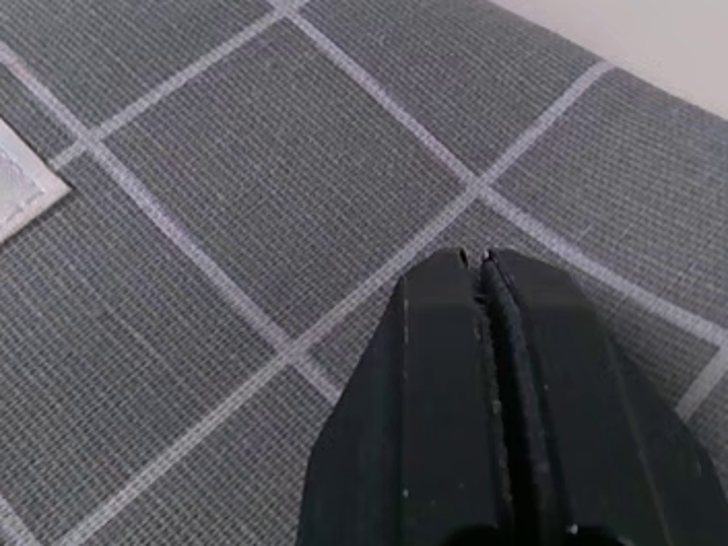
The distance from the camera to the spot at pixel x=234, y=122 comes out to 0.11m.
Between the spot at pixel x=223, y=66 and the spot at pixel x=328, y=522, the distance is 0.08m.
The estimated distance from the spot at pixel x=302, y=231 to the spot at pixel x=679, y=211 is 0.05m.
From the lens, the spot at pixel x=223, y=66 is about 0.12m away.
Of the pair the spot at pixel x=302, y=231 and the spot at pixel x=328, y=522, the one farther out is the spot at pixel x=302, y=231.
In camera coordinates, the spot at pixel x=201, y=452 has a depth of 0.09m.
